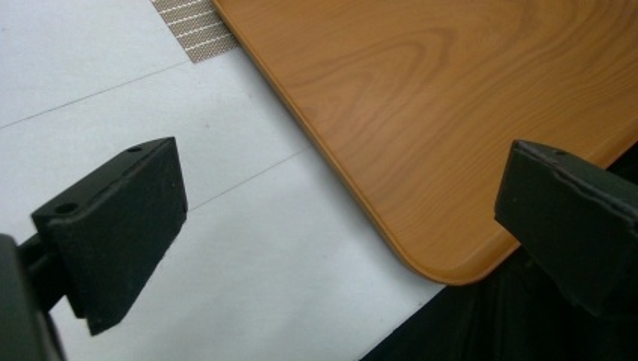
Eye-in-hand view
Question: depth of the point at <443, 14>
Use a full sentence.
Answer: The depth of the point at <443, 14> is 257mm.

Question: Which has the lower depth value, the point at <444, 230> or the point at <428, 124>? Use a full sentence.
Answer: Looking at the point at <444, 230> and the point at <428, 124>, the camera sits closer to the point at <444, 230>.

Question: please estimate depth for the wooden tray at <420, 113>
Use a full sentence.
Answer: The z-distance from the camera to the wooden tray at <420, 113> is 214mm.

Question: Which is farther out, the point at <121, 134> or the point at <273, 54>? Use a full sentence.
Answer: Given the point at <121, 134> and the point at <273, 54>, the farther one from the lens is the point at <273, 54>.

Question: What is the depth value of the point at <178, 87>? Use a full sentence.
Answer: Seen from the camera, the point at <178, 87> lies at a depth of 199mm.

